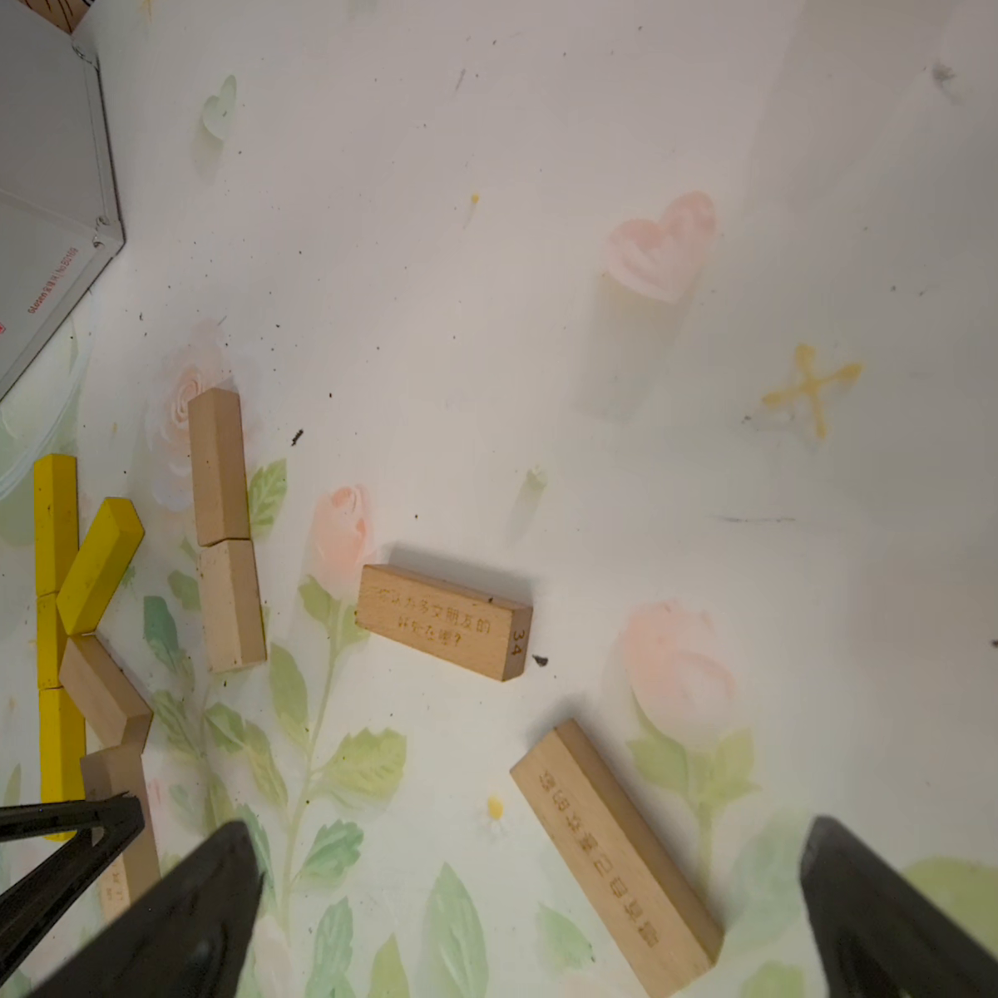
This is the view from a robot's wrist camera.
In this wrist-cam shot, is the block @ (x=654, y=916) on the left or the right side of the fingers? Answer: Aligning the TCP with the block @ (x=654, y=916) requires a shift to the right.
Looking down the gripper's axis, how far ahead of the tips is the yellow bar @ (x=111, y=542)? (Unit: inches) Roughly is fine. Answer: The forward distance from the fingertips along the gripper's pointing direction to the yellow bar @ (x=111, y=542) is 9 in.
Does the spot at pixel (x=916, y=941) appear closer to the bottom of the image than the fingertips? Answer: Yes.
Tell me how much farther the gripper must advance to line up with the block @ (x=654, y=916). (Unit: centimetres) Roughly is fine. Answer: The gripper's remaining advance to be level with the block @ (x=654, y=916) is 4 cm.
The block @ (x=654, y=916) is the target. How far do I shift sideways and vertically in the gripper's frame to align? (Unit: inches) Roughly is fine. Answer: In the gripper's frame, pointing the fingers straight at the block @ (x=654, y=916) calls for a shift of 1 in right and 3 in down.
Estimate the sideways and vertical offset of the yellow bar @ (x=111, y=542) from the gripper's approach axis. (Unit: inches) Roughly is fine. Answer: To line the gripper up with the yellow bar @ (x=111, y=542) in its own frame, it should move 10 in left and 3 in down.
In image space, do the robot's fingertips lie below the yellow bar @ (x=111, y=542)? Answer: Yes.
